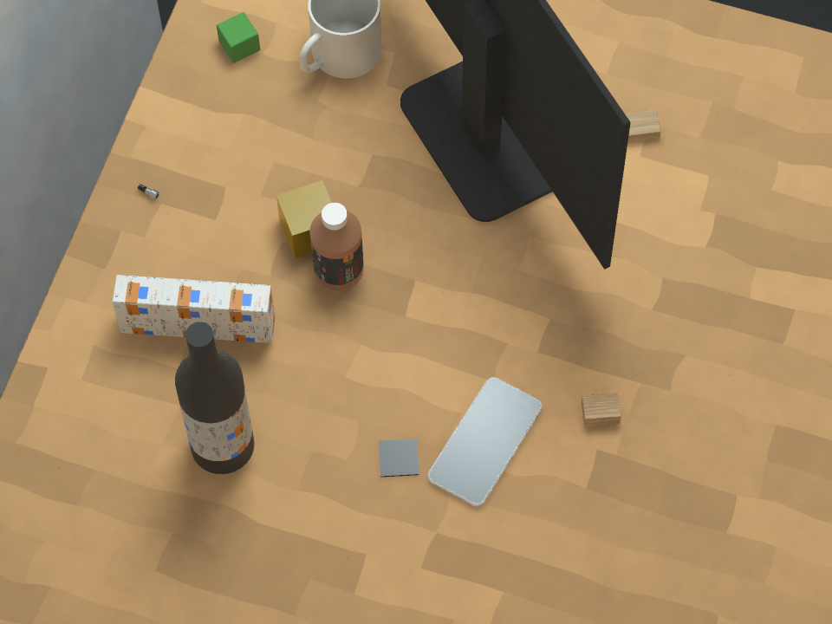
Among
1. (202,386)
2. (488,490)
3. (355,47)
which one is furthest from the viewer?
(355,47)

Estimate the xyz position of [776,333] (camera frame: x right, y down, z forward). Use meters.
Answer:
(0.438, 0.026, 2.845)

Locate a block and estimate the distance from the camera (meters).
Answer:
(301, 214), 2.856 meters

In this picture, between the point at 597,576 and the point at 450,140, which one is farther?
the point at 450,140

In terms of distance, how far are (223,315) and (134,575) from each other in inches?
12.81

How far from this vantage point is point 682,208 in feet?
9.591

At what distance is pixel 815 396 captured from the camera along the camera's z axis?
2807 mm

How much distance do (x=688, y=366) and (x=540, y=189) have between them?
296 mm

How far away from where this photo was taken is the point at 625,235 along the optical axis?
290.7cm

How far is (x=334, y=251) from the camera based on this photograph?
2788 mm

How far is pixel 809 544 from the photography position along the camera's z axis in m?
2.723

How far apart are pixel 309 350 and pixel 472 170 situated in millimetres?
317

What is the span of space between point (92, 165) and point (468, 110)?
0.768m

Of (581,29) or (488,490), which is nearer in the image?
(488,490)

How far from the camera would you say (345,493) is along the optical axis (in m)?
2.757

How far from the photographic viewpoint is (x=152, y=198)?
293.0 centimetres

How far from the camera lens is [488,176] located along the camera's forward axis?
2.935 meters

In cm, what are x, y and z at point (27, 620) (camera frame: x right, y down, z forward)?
(-44.7, 35.4, 269.1)
